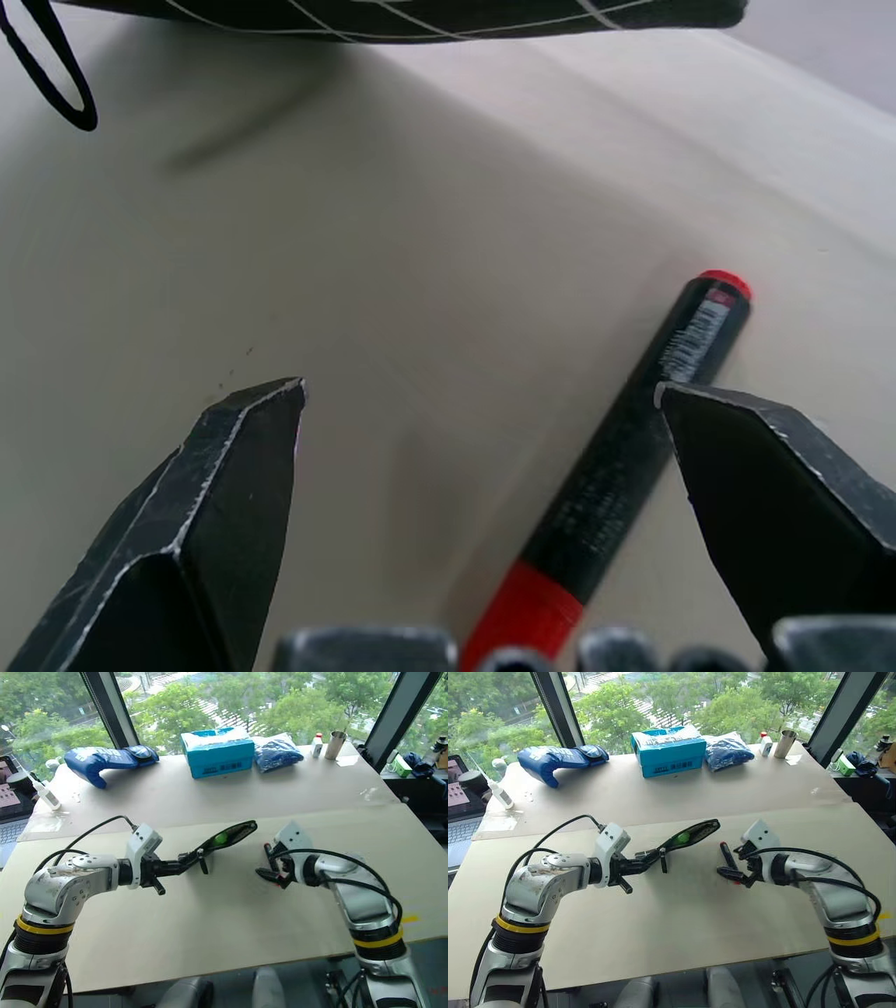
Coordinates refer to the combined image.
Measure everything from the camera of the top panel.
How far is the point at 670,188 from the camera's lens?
6.06 inches

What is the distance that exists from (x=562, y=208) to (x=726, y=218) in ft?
0.145

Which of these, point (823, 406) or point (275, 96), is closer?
point (823, 406)

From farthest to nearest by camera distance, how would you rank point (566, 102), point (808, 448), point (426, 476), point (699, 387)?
point (566, 102), point (426, 476), point (699, 387), point (808, 448)

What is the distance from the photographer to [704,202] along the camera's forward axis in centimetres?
15.2

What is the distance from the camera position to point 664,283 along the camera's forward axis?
5.62 inches

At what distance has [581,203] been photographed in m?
0.153

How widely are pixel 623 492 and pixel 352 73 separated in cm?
15.1

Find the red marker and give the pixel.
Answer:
[616, 483]

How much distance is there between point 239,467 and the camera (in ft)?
0.230

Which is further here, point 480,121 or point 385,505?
point 480,121

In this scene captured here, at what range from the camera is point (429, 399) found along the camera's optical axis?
0.133 metres

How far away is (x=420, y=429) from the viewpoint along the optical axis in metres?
0.130

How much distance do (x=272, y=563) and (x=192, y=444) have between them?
2.1 cm

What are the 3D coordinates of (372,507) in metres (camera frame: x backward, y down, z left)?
(-0.123, 0.038, 0.015)

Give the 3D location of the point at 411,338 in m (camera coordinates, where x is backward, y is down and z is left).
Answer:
(-0.139, 0.001, 0.007)

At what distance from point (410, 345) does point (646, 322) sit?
60 millimetres

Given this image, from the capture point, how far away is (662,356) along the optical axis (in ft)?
0.435
